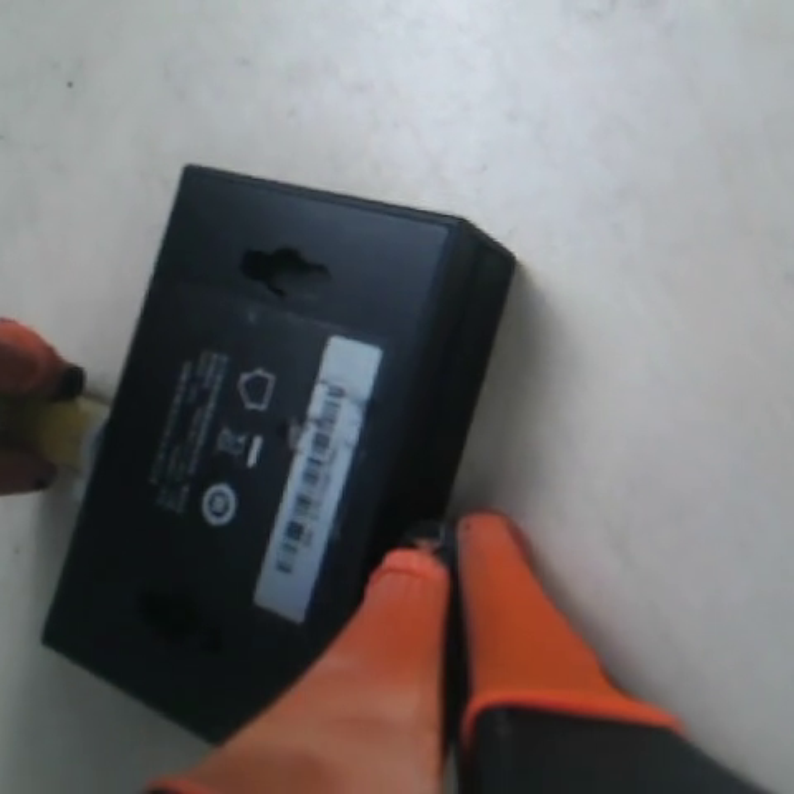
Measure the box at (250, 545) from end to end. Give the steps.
True size ≈ 7.8 cm
Endpoints: (196, 734), (352, 197)
Size in pixels = √((352 − 196)² + (734 − 197)²) = 559 px
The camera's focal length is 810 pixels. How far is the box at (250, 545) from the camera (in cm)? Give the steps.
Distance = focal length × true size / size in pixels = 810 × 7.8 / 559 = 11.3 cm
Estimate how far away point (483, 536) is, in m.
0.109
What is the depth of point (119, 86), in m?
0.169
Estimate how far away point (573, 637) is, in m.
0.086
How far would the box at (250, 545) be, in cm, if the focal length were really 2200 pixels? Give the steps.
Distance = focal length × true size / size in pixels = 2200 × 7.8 / 559 = 30.7 cm
